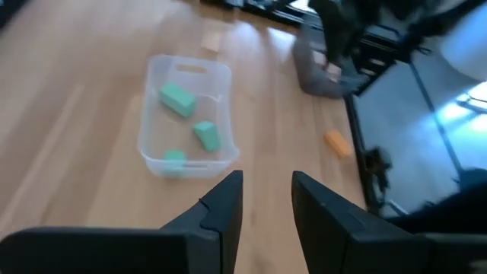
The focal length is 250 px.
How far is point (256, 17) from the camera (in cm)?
70.8
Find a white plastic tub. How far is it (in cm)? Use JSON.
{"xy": [202, 76], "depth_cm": 46.3}
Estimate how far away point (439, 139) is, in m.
2.12
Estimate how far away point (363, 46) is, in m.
0.77
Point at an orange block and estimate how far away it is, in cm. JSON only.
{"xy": [333, 138], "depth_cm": 53.9}
